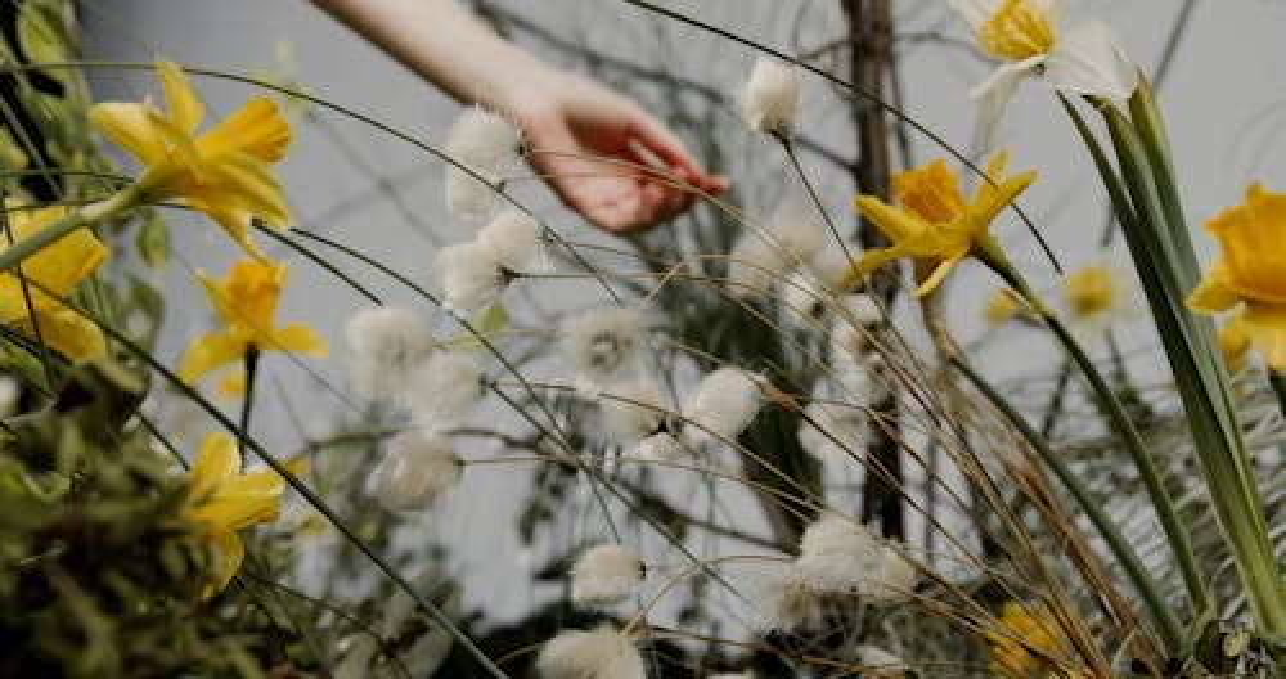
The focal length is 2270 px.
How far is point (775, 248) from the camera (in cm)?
115.4
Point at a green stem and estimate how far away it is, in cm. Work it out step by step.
Location: (1122, 433)
Edge pixels: (996, 250), (1212, 605)
Span in the image = √((1212 − 996)² + (605 − 250)²) = 416 px
Real span ≈ 18.9 cm
Distance from the camera = focal length × real span ÷ span in the image = 2270 × 18.9 ÷ 416 = 103.1 cm
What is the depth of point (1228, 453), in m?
1.018
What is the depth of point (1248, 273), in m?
0.982
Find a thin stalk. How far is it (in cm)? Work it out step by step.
Location: (1089, 510)
Edge pixels: (958, 356), (1181, 646)
Span in the image = √((1181 − 958)² + (646 − 356)²) = 366 px
Real span ≈ 16.5 cm
Distance from the camera = focal length × real span ÷ span in the image = 2270 × 16.5 ÷ 366 = 102.3 cm
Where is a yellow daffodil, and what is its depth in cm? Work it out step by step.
Location: (204, 158)
Edge pixels: (99, 104), (289, 209)
Span in the image = √((289 − 99)² + (209 − 104)²) = 217 px
Real span ≈ 8.6 cm
Distance from the camera = focal length × real span ÷ span in the image = 2270 × 8.6 ÷ 217 = 90.0 cm
